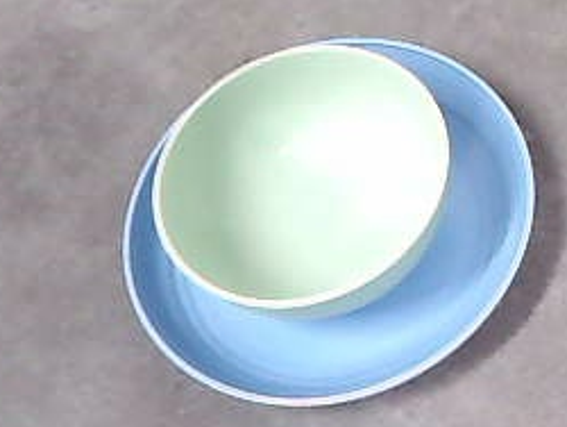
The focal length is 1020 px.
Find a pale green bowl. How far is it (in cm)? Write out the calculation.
Location: (302, 173)
Edges: (161, 154), (440, 200)
Apparent span = sqrt((440 - 161)^2 + (200 - 154)^2) = 283 px
Actual span ≈ 13.0 cm
Distance = focal length * actual span / apparent span = 1020 * 13.0 / 283 = 46.9 cm
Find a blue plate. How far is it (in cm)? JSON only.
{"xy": [248, 355], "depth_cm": 47.7}
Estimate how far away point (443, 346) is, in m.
0.452
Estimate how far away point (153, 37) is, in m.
0.584
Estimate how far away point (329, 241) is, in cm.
49.1
